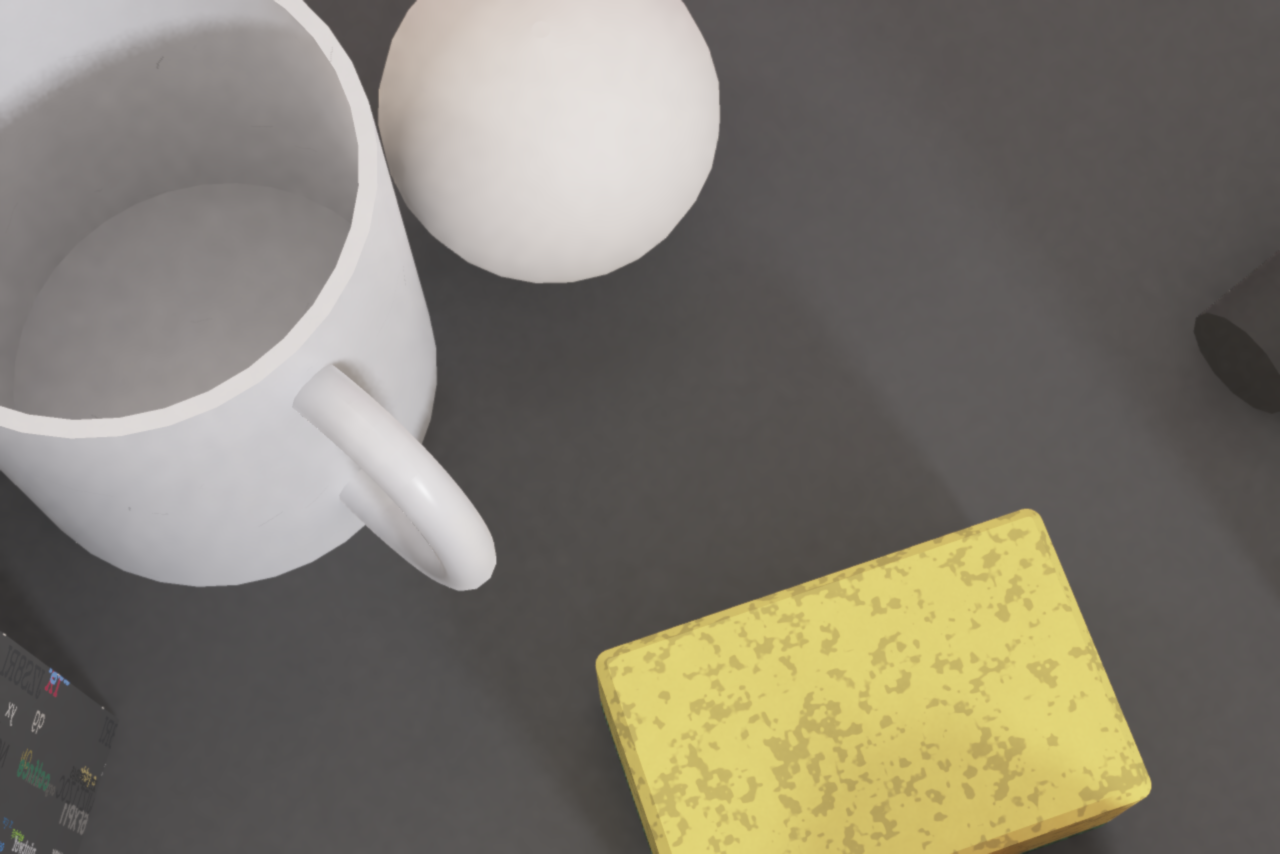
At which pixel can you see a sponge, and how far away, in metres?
[879, 711], 0.378 metres

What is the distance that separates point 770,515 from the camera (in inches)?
16.95

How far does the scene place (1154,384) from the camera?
0.438 metres

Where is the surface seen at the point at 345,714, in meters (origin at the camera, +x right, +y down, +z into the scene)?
(-0.057, 0.056, 0.419)

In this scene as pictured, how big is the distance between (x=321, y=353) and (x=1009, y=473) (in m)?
0.153

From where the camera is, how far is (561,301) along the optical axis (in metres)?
0.445

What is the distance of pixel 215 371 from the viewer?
17.19 inches

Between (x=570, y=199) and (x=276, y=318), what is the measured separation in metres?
0.079

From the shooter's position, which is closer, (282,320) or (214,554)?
(214,554)

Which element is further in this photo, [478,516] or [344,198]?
[344,198]

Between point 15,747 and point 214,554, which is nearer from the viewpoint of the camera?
point 15,747

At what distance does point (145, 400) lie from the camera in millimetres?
435

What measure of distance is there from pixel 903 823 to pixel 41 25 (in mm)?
205

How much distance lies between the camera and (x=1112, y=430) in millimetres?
435

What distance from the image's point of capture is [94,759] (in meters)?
0.408

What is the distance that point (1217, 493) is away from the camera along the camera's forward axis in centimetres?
43.1

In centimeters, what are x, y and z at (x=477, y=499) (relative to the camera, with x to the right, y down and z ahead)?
(-3.3, 1.5, 43.2)

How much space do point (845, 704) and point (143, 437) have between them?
0.426 feet
